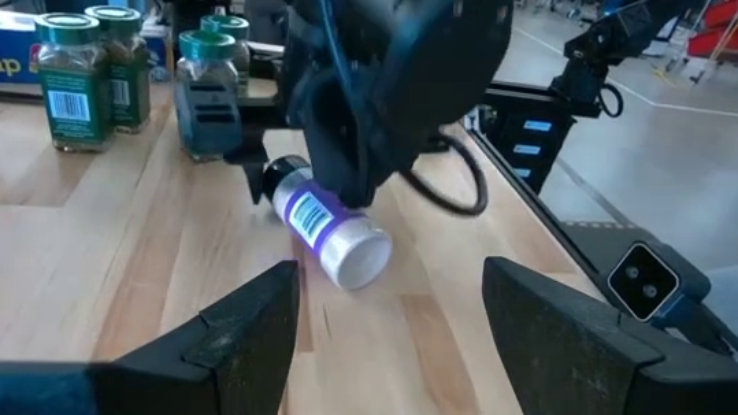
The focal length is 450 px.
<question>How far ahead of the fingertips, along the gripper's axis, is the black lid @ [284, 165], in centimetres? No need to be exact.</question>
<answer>22 cm</answer>
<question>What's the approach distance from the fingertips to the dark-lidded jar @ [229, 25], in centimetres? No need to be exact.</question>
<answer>34 cm</answer>
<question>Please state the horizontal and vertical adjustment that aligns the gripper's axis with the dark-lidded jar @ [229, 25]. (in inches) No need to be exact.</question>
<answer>5 in to the left; 3 in up</answer>
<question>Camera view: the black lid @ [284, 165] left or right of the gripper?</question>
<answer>left</answer>
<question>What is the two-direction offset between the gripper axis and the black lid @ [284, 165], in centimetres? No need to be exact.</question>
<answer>6 cm to the left; 3 cm down</answer>
